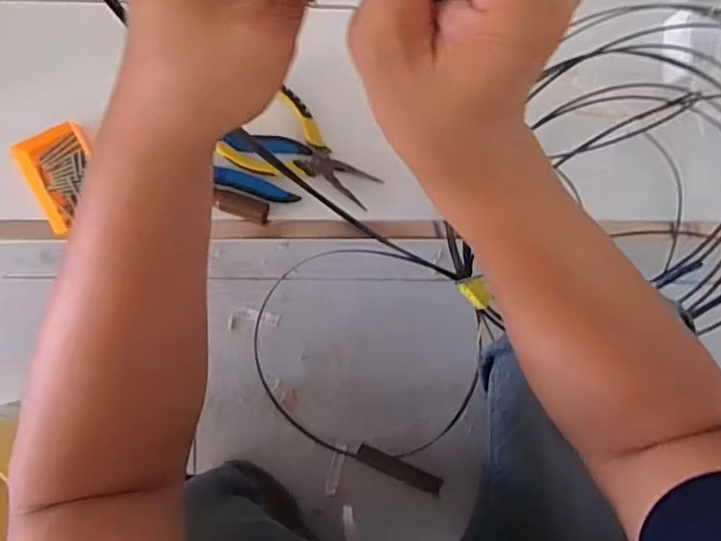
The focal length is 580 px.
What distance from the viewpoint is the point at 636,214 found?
0.595m

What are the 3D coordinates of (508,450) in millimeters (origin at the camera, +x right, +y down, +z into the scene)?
(116, 141, 454)

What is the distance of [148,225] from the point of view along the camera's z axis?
10.50 inches

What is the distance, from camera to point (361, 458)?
76.7cm

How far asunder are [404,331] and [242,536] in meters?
0.407

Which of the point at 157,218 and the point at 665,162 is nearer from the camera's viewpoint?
the point at 157,218

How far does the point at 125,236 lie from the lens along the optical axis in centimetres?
26.5

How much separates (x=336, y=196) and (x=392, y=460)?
389 mm

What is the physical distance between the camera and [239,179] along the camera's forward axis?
1.817ft

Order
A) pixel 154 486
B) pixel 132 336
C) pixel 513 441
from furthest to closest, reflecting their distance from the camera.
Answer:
pixel 513 441 → pixel 154 486 → pixel 132 336

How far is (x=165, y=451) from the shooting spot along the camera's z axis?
0.338 m

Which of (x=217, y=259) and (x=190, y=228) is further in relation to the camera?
(x=217, y=259)

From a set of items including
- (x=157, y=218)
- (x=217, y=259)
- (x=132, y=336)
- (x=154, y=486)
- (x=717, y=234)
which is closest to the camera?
(x=157, y=218)

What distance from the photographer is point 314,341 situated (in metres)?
0.776

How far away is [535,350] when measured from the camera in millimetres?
319

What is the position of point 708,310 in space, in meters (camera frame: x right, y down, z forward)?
(0.379, 0.044, 0.629)

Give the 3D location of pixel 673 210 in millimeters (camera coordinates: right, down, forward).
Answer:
(319, -61, 588)

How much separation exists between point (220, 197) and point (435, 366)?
15.06 inches

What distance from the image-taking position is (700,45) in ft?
1.801

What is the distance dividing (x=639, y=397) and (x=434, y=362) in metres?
0.491

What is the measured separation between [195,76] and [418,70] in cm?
8.5

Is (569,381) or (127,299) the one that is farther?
(569,381)

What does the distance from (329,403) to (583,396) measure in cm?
49.9
